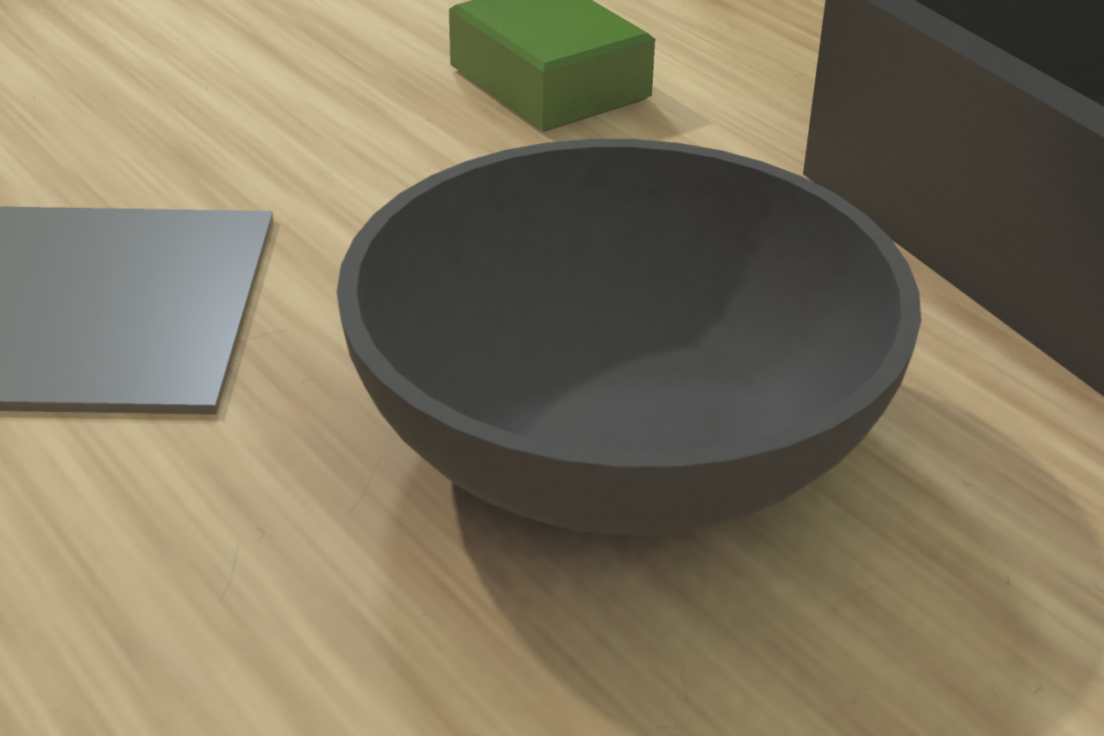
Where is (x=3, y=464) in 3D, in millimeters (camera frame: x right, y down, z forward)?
(-88, 15, 245)

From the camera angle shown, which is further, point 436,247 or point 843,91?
point 843,91

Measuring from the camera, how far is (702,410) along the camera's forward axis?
0.252 meters

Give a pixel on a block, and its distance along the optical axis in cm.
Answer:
[552, 57], 32.8 cm

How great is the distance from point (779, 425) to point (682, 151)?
5.3 cm

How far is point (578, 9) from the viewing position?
13.68 inches

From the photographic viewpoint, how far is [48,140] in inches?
12.96

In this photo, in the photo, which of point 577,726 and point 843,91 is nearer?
point 577,726

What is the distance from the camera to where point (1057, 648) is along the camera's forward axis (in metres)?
0.216

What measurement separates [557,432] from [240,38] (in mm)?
172

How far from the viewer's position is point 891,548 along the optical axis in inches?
9.14

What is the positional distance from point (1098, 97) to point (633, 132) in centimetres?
10.6

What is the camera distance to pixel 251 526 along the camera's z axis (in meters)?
0.234

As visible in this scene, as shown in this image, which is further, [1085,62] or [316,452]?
[1085,62]

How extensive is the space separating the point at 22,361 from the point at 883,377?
0.146 m

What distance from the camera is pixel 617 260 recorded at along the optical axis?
27.3 centimetres

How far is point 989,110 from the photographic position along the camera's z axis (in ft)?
0.877

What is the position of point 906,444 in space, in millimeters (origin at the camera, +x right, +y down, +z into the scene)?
(58, 13, 252)
